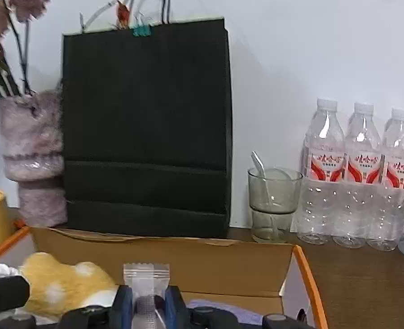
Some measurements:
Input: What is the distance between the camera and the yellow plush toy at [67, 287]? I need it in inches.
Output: 10.6
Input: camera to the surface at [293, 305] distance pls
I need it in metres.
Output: 0.306
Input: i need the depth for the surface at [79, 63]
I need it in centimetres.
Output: 45.8
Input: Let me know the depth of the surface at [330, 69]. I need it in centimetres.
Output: 49.4
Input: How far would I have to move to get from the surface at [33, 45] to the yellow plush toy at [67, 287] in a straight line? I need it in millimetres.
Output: 508
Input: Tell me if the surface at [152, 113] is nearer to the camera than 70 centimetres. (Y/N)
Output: Y
